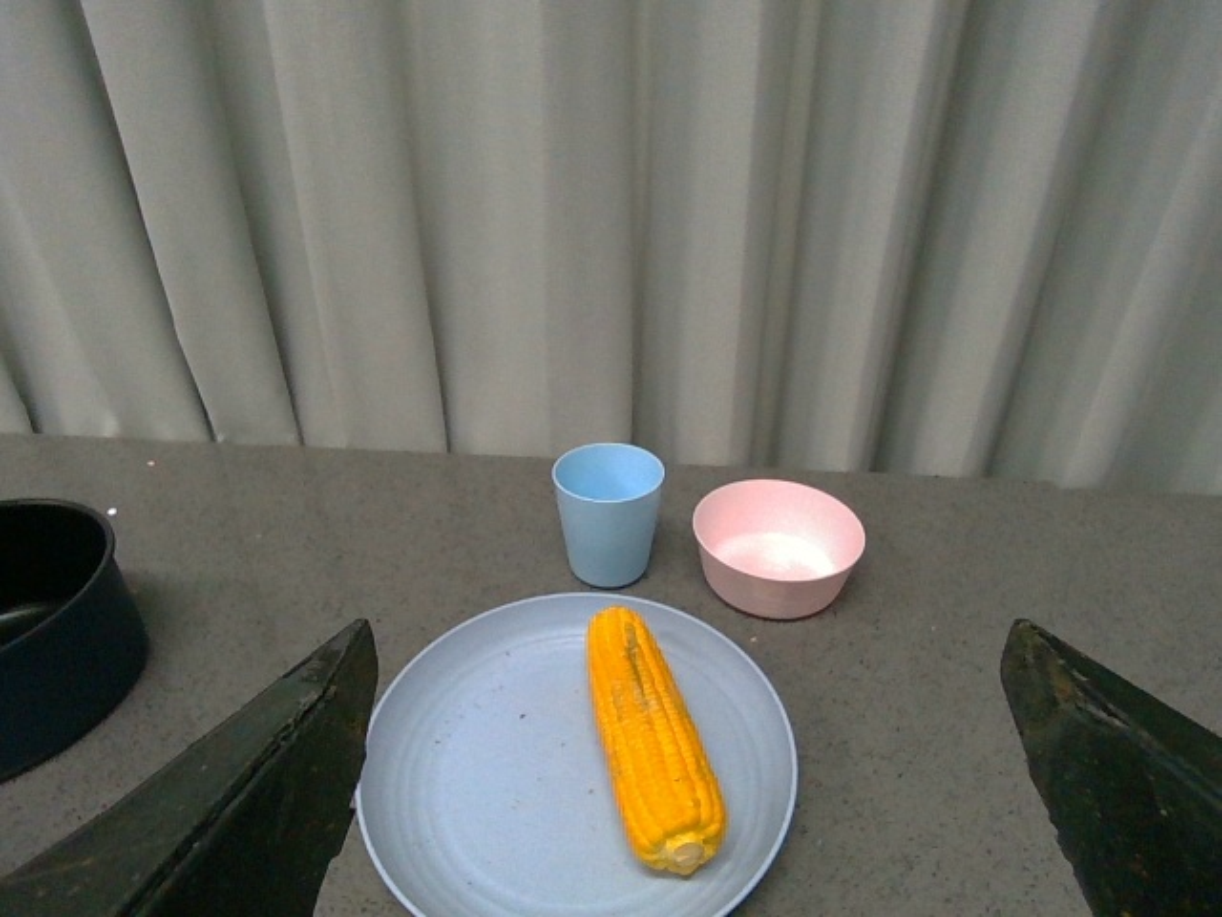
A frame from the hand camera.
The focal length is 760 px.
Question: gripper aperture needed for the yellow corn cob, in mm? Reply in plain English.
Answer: About 47 millimetres, judging by the image.

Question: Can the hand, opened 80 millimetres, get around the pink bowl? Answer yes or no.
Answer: no

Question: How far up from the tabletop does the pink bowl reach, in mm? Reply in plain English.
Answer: It's 44 millimetres tall.

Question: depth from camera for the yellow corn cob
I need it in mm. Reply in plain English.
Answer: It's roughly 341 millimetres from the lens.

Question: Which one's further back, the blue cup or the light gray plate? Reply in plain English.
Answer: It would be the blue cup.

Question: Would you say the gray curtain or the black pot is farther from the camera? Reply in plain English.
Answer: the gray curtain

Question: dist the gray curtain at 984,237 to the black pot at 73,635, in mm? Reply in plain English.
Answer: About 678 millimetres.

